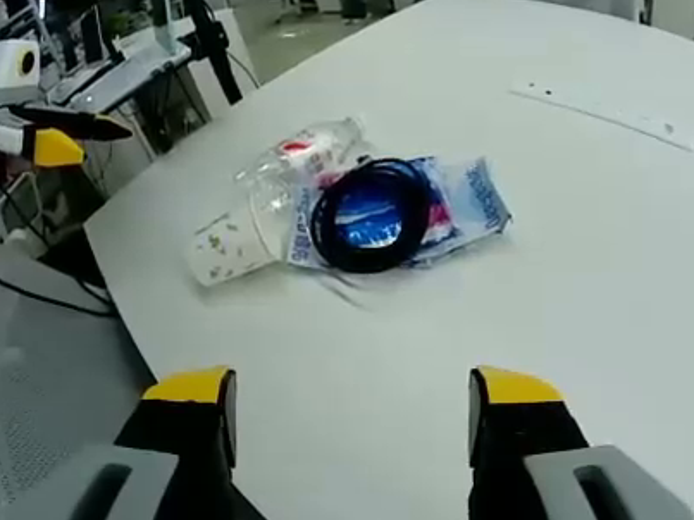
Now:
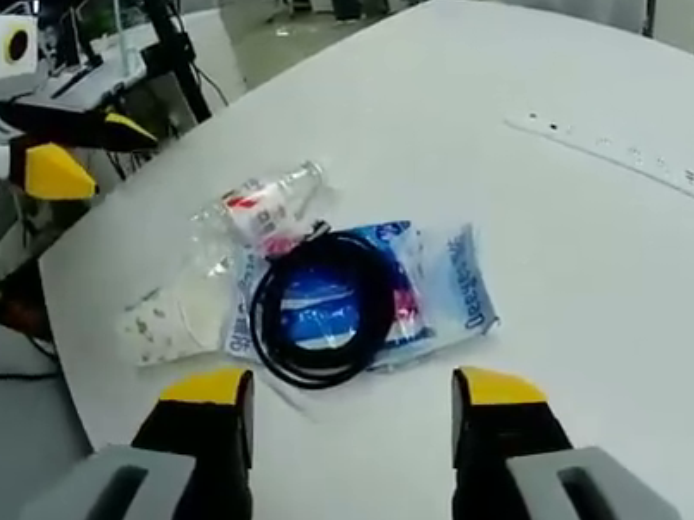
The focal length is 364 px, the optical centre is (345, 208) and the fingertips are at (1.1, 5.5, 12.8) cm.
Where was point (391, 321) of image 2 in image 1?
[426, 227]
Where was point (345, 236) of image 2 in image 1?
[387, 162]
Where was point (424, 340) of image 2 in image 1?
[454, 238]
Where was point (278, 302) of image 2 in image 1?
[332, 218]
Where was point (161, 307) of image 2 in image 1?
[233, 222]
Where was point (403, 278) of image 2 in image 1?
[435, 193]
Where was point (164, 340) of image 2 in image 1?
[236, 251]
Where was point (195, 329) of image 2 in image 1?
[266, 239]
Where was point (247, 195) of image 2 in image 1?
[301, 141]
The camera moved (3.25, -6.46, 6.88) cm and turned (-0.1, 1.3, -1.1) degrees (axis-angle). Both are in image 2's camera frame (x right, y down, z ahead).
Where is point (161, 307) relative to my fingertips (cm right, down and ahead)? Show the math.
In image 1: (233, 222)
Lens distortion: too large to triangulate
Estimated depth ≈ 24.2 cm
Right of the camera ≈ -13.9 cm
Down from the camera ≈ 7.5 cm
From the fingertips = (right, down, depth) − fingertips = (-13.9, 7.5, 24.2) − (1.1, 5.5, 12.8) = (-15.0, 2.0, 11.4) cm
Between the fingers? no
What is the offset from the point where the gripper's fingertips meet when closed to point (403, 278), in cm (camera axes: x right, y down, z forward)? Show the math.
In image 1: (435, 193)
Lens distortion: small
Without the rotation = (435, 193) rotated by (0.1, -1.3, 1.1) degrees = (427, 194)
Parallax in y = 194 − 278 = -84 px
Pixels from centre = 194 − 208 = -14 px
Depth = (focal length × move down − pixels from centre × move ahead) ÷ parallax = (364 × (-6.46) − (-14) × 6.88) ÷ (-84) = (-2351.44 − (-96.32)) ÷ (-84) = -2255.12 ÷ (-84) = 26.8 cm
Right of the camera = (x − centre x) × depth ÷ focal length = (403 − 345) × 26.8 ÷ 364 = 4.3 cm
Down from the camera = (y − centre y) × depth ÷ focal length = (278 − 208) × 26.8 ÷ 364 = 5.2 cm
From the fingertips = (right, down, depth) − fingertips = (4.3, 5.2, 26.8) − (1.1, 5.5, 12.8) = (3.2, -0.3, 14.0) cm
Between the fingers? no
